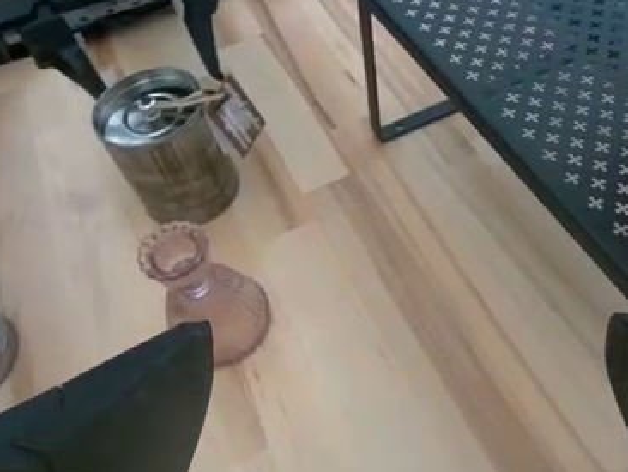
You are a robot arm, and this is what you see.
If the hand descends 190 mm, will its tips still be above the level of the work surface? Yep
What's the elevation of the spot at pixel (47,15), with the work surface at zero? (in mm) It's 120 mm up.
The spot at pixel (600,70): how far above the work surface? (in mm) It's 136 mm up.
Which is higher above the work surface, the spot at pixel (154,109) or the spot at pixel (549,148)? It's the spot at pixel (549,148).
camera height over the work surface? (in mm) The camera is at 338 mm.
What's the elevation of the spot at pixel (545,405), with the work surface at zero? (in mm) It's 0 mm up.
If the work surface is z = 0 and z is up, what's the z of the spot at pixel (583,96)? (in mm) It's 135 mm up.
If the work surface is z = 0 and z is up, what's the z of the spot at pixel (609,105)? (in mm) Its height is 137 mm.
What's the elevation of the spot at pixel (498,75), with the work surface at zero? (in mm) Its height is 137 mm.
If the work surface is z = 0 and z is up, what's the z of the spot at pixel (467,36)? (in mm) It's 136 mm up.
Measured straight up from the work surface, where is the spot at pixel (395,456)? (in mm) It's 0 mm up.
